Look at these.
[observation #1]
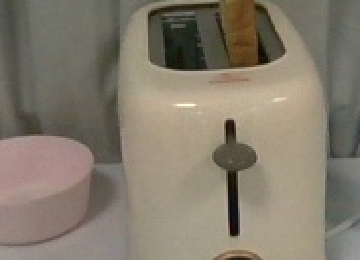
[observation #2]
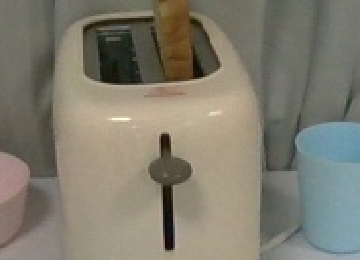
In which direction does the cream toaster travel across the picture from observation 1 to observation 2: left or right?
left
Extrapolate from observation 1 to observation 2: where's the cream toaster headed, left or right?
left
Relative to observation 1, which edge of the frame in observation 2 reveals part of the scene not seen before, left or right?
right
